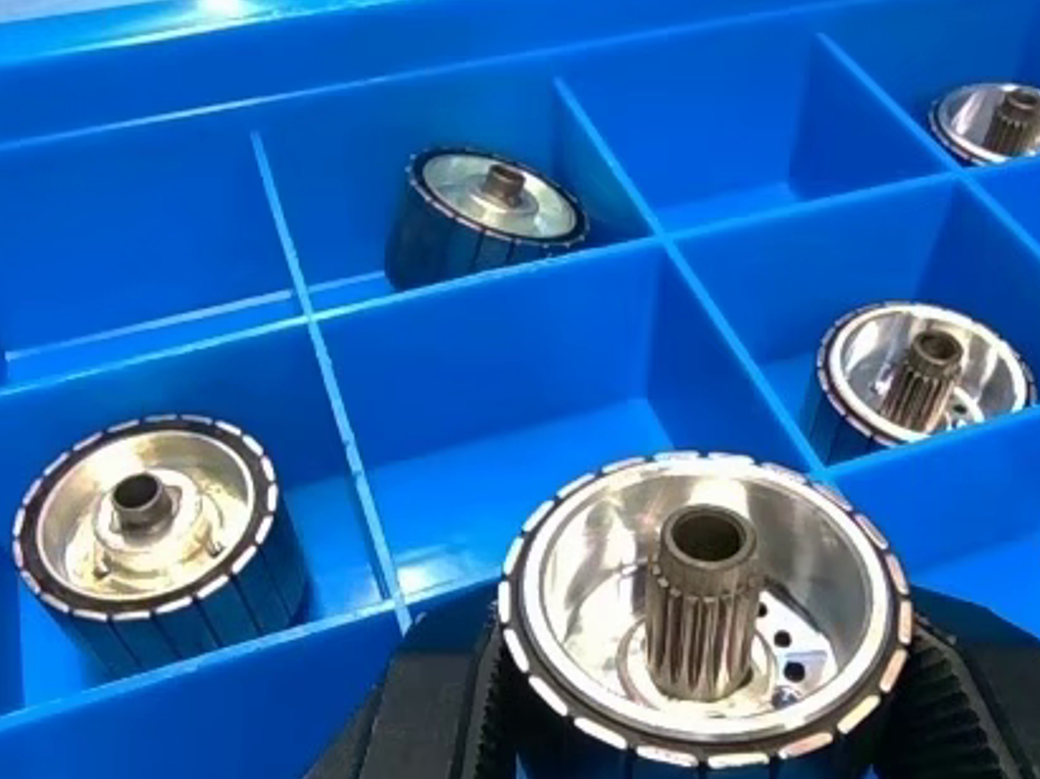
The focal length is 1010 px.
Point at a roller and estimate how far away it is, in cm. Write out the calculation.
Location: (704, 628)
Edge pixels: (502, 667), (902, 667)
Span in the image = 902 - 502 = 400 px
True span ≈ 3.2 cm
Depth = focal length * true span / span in the image = 1010 * 3.2 / 400 = 8.1 cm
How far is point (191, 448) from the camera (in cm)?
13.7
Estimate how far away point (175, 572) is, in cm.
12.7
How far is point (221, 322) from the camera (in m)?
0.18
